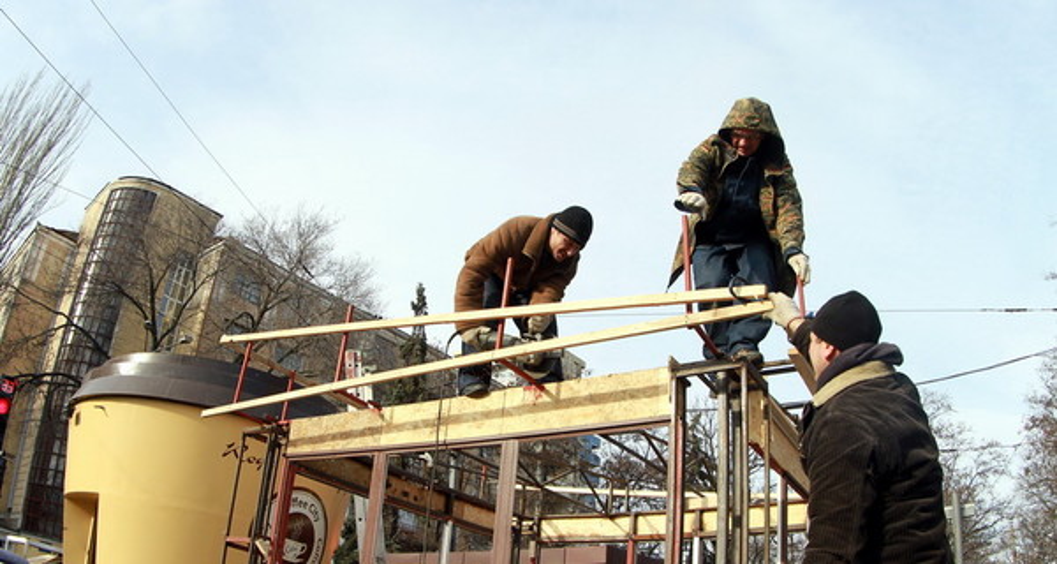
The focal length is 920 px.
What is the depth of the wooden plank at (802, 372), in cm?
534.4
